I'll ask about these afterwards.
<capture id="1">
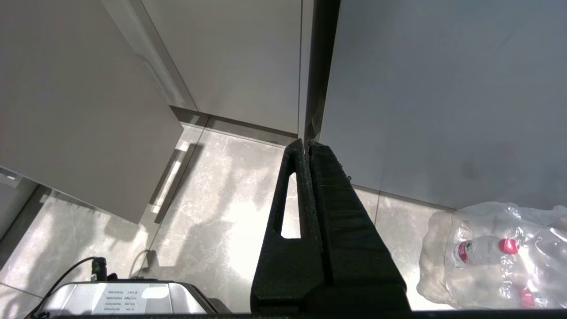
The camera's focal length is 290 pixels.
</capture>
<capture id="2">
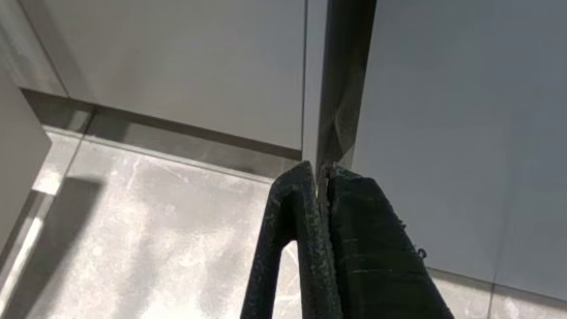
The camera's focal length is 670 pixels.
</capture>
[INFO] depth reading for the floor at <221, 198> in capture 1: 35.1 inches
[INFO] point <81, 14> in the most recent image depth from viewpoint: 28.6 inches
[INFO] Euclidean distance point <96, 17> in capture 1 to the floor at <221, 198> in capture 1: 21.9 inches
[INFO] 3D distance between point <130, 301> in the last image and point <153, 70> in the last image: 12.2 inches
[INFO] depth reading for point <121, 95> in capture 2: 33.8 inches
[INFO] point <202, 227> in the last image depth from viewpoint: 36.2 inches
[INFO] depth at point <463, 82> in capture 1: 15.6 inches
